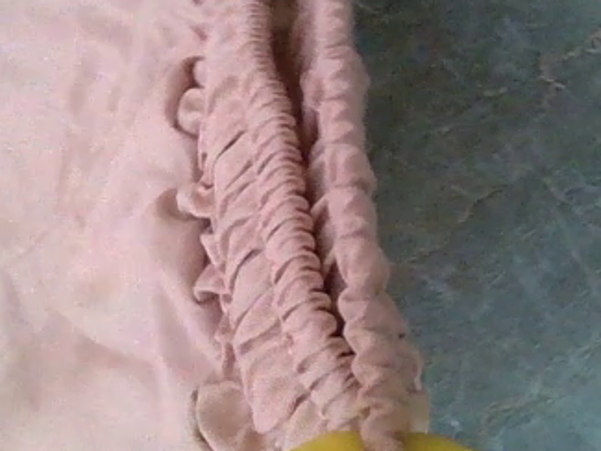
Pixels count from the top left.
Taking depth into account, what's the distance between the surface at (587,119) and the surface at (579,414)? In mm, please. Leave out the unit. 86
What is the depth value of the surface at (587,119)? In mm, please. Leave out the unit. 178
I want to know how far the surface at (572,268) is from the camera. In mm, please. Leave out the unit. 192
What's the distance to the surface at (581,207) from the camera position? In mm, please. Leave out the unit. 185
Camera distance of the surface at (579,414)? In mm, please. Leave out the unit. 203
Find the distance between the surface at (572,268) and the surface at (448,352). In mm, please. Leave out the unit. 54
